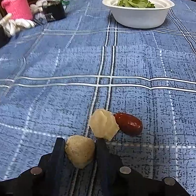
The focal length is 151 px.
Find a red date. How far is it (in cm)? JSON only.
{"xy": [129, 124], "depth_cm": 12.3}
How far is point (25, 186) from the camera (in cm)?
6.2
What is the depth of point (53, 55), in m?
0.242
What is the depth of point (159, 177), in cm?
10.0
